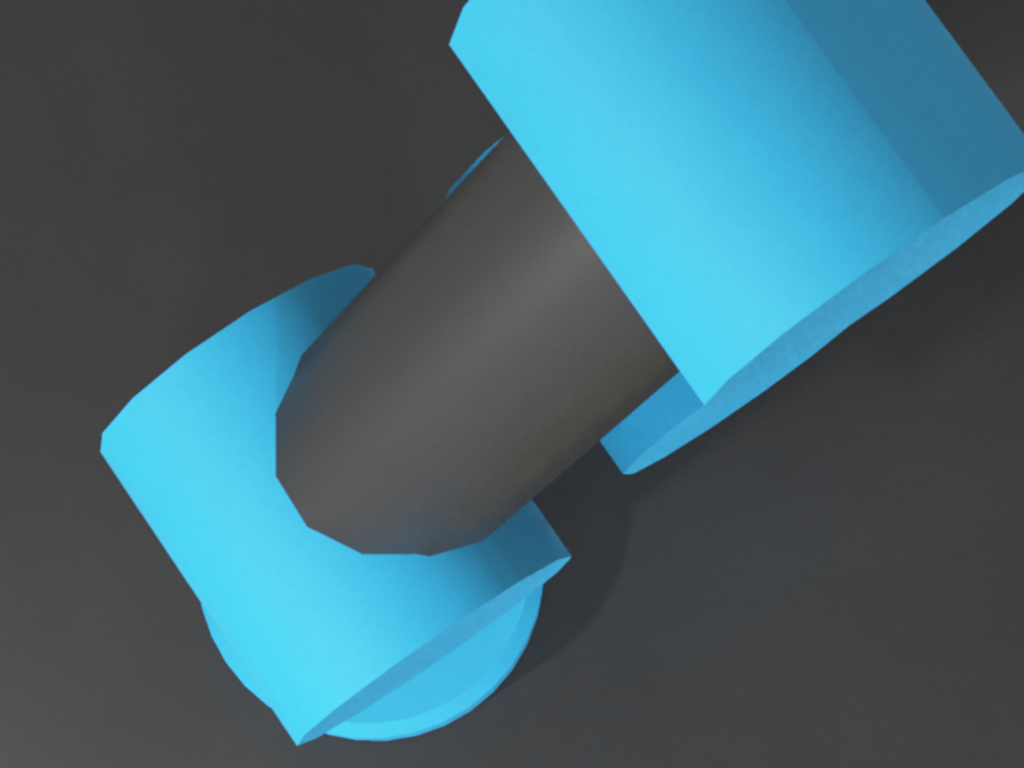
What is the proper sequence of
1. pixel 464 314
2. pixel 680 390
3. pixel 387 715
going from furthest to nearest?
pixel 387 715 → pixel 680 390 → pixel 464 314

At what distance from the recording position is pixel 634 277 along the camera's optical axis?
471mm

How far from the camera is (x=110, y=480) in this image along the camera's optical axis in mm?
789

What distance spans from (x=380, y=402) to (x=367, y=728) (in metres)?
0.225

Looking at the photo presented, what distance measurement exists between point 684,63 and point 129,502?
377 millimetres

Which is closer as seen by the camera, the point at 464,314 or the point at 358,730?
the point at 464,314

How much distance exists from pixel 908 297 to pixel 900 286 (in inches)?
11.48

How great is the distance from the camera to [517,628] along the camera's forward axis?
74.7 centimetres

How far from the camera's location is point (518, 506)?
1.842 feet

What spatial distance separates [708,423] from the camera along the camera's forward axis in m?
0.684

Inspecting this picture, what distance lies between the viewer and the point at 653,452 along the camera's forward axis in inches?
25.96

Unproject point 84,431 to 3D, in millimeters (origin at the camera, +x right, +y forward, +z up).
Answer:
(-127, 791, -14)

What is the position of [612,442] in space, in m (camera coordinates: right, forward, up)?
(0.025, 0.655, -0.014)

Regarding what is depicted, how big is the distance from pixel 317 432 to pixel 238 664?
0.205m

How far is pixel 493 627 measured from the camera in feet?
2.450

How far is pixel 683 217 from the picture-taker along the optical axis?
1.490 ft

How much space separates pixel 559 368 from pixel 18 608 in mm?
323

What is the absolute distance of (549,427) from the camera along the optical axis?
525 millimetres

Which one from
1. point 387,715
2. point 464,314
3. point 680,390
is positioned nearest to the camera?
point 464,314

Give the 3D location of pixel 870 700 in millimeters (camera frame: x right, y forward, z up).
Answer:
(104, 778, -92)

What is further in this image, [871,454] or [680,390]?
[871,454]

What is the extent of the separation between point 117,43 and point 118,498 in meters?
0.139
